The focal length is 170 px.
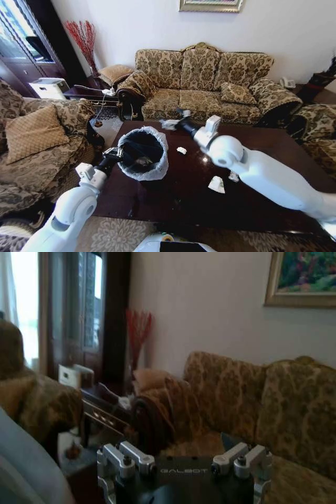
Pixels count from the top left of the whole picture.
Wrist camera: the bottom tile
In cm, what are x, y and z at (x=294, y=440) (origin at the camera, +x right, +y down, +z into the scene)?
(92.4, 34.4, 127.9)

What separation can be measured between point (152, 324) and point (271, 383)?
1.557 meters

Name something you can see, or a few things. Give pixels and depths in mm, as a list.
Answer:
- patterned brocade sofa (246, 404): 1480 mm

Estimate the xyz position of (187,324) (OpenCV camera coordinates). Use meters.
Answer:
(0.195, -0.514, 2.098)

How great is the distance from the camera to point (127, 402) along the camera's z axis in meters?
1.545

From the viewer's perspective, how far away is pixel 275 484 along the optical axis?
951 mm

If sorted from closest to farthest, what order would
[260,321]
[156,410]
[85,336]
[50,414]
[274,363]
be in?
[50,414] → [156,410] → [274,363] → [260,321] → [85,336]

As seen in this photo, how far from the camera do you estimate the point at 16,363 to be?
4.305 ft

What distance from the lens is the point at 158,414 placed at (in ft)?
4.090

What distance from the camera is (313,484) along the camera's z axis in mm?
1013

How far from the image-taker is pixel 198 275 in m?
2.008

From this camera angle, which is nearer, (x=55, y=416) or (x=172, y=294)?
(x=55, y=416)

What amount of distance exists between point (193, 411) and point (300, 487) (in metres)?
0.748

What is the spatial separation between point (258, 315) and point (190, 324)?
2.392ft

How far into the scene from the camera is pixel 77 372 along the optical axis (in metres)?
2.013

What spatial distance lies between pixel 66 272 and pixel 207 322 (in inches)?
93.37

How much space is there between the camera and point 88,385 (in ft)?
6.929

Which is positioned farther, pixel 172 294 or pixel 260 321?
pixel 172 294
